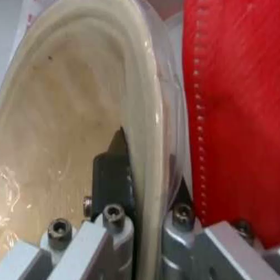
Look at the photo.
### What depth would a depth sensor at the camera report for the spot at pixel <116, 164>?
4.9 inches.

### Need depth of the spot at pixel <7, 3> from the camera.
179.0 inches.

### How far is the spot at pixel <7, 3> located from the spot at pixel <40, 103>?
206.0 inches.

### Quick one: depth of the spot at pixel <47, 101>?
7.7 inches.

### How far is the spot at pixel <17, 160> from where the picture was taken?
8.3 inches.

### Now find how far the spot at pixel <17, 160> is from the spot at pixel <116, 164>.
5.0 inches.

